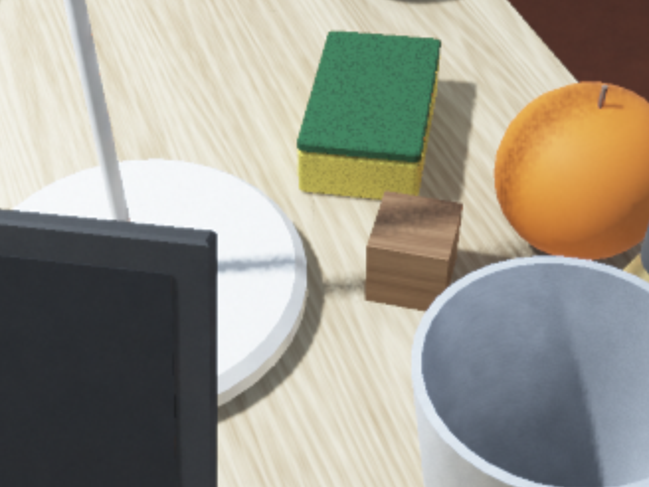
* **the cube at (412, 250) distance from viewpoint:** 453 mm
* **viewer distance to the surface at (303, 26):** 625 mm
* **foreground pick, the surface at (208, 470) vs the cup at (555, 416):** the surface at (208, 470)
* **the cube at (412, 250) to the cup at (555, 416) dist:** 102 mm
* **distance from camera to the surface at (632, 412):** 356 mm
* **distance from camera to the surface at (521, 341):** 362 mm
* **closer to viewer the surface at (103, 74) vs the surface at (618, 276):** the surface at (618, 276)
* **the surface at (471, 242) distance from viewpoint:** 504 mm
